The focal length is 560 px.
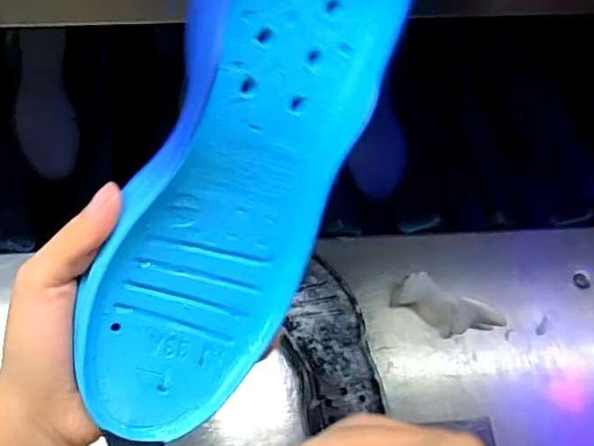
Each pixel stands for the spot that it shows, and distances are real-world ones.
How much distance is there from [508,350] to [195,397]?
17.84 inches

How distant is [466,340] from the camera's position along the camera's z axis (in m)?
0.610

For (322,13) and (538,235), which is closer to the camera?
(322,13)

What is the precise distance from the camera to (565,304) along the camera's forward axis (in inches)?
26.22

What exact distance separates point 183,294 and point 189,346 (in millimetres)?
24

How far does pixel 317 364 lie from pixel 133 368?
0.321 m

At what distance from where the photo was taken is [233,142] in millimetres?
226

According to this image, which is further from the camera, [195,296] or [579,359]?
[579,359]

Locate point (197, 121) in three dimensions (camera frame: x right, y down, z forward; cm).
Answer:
(-3.7, -3.7, 20.5)

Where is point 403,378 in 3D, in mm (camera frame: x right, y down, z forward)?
(99, 155, 581)

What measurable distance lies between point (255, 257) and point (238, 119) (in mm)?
62

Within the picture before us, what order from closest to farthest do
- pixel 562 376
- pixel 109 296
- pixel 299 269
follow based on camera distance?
pixel 109 296 → pixel 299 269 → pixel 562 376

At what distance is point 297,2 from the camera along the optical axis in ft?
0.721

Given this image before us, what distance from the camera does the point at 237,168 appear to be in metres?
0.232

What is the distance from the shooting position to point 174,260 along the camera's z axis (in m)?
0.235

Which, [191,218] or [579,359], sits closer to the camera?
[191,218]

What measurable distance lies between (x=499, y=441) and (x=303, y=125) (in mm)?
450

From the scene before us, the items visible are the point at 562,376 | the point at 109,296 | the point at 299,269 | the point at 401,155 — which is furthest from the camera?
the point at 401,155

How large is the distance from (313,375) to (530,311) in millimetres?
263

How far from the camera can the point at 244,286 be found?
25.1 cm

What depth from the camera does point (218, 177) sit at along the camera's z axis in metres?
0.230

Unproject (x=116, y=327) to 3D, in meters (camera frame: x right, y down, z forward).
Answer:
(-0.077, 0.044, 0.227)

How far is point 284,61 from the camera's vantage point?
22.5 centimetres
